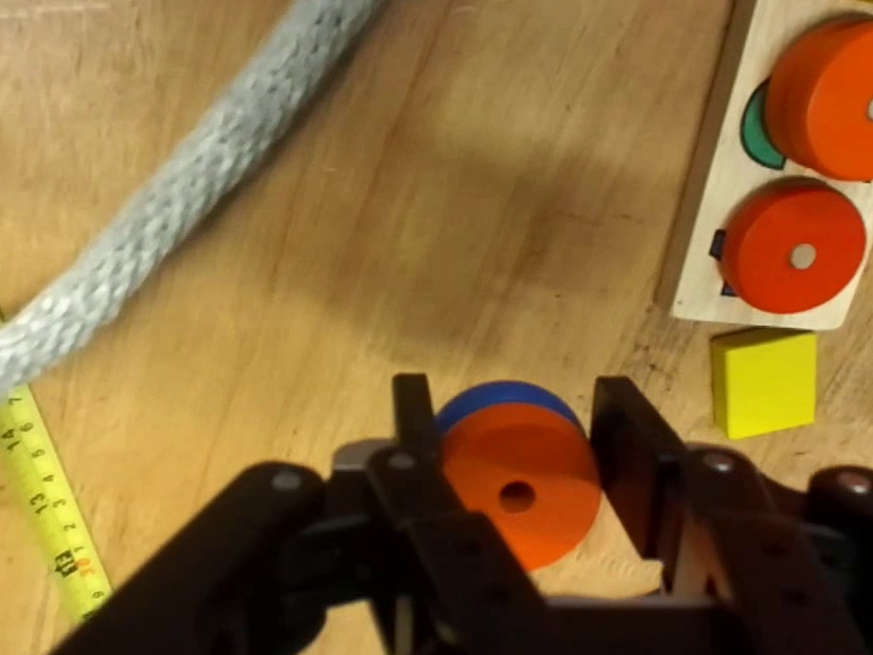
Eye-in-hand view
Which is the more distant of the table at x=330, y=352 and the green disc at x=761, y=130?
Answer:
table
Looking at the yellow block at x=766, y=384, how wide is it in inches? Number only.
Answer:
1.2
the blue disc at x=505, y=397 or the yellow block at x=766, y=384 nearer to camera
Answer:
blue disc
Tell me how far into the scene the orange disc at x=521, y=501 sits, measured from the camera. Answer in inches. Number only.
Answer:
6.5
